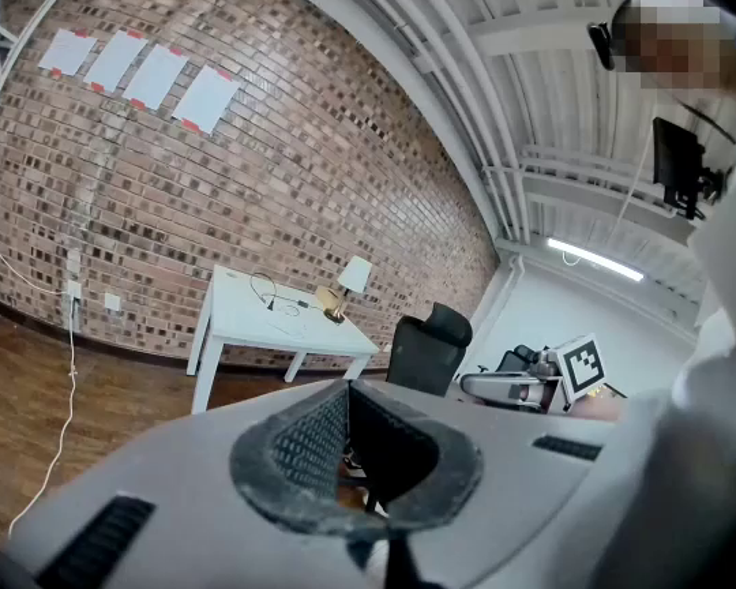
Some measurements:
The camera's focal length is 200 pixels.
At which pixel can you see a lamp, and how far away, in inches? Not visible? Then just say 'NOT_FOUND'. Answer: 352,280, 43.2 inches
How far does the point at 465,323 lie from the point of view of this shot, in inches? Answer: About 43.0 inches.
